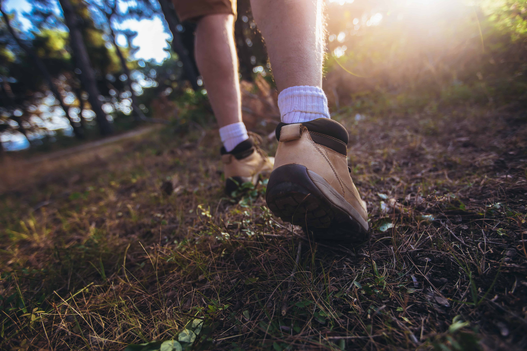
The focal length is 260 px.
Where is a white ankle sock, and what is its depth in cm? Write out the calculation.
Pixel: (302, 104)
Edge pixels: (278, 105), (327, 103)
Span in the image = sqrt((327 - 278)**2 + (105 - 103)**2) = 49 px
Physical span ~ 8.4 cm
Distance = focal length * physical span / span in the image = 260 * 8.4 / 49 = 44.6 cm
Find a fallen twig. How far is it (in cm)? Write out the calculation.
Pixel: (291, 281)
Edge pixels: (282, 315), (301, 241)
Span in the image = sqrt((301 - 282)**2 + (315 - 241)**2) = 76 px
Physical span ~ 10.8 cm
Distance = focal length * physical span / span in the image = 260 * 10.8 / 76 = 36.9 cm
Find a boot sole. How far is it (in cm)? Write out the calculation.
Pixel: (314, 205)
Edge pixels: (270, 177), (367, 239)
Span in the image = sqrt((367 - 270)**2 + (239 - 177)**2) = 115 px
Physical span ~ 17.3 cm
Distance = focal length * physical span / span in the image = 260 * 17.3 / 115 = 39.1 cm
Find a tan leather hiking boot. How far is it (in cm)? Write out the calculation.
Pixel: (316, 182)
Edge pixels: (294, 123), (339, 241)
Span in the image = sqrt((339 - 294)**2 + (241 - 123)**2) = 126 px
Physical span ~ 20.1 cm
Distance = focal length * physical span / span in the image = 260 * 20.1 / 126 = 41.5 cm
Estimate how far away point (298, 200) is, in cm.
38.0
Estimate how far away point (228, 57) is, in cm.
65.5
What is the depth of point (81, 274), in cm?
54.2
